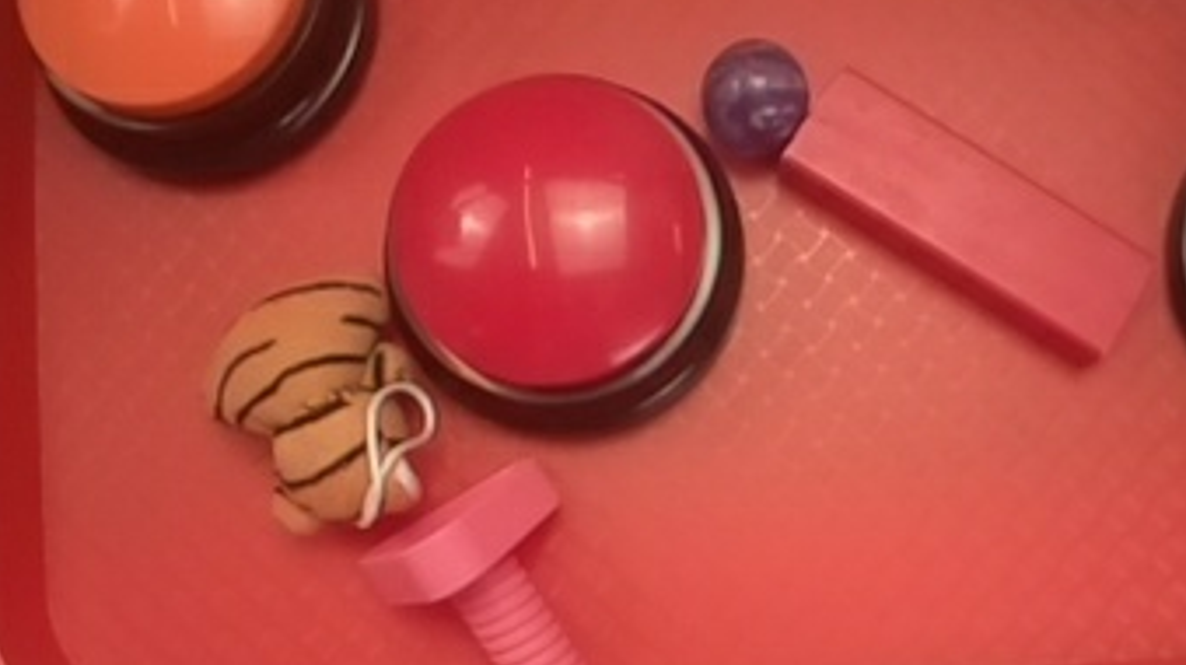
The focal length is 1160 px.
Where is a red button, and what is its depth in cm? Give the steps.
Position in the image: (554, 243)
Edge pixels: (383, 250), (736, 250)
Size in pixels = 736 - 383 = 353 px
Real size ≈ 8.1 cm
Depth = focal length · real size / size in pixels = 1160 · 8.1 / 353 = 26.6 cm
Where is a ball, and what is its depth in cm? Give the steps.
Position in the image: (753, 92)
Edge pixels: (719, 149), (785, 50)
Size in pixels = √((785 - 719)² + (149 - 50)²) = 119 px
Real size ≈ 2.7 cm
Depth = focal length · real size / size in pixels = 1160 · 2.7 / 119 = 26.3 cm
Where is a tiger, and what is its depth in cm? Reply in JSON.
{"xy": [320, 393], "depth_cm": 25.7}
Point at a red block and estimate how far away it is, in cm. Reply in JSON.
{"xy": [967, 215], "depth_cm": 27.6}
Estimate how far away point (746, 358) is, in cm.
28.7
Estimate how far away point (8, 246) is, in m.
0.283
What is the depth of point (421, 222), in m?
0.255
